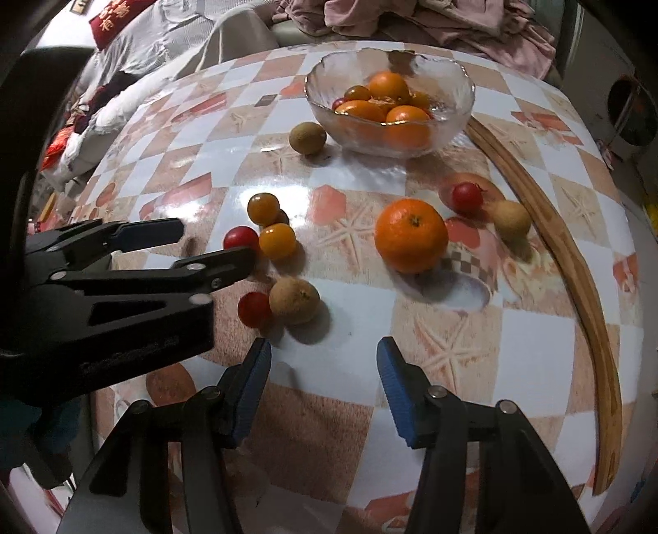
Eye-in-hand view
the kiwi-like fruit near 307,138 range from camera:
6 inches.
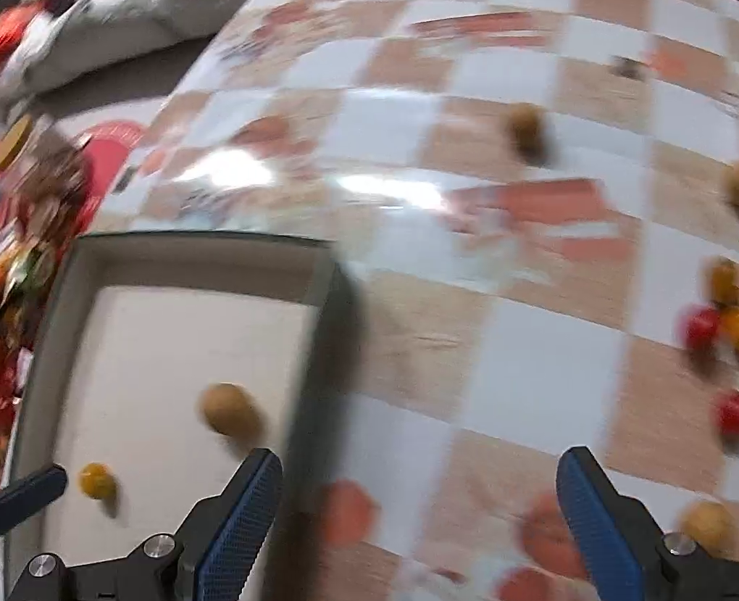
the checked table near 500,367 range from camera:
7 inches.
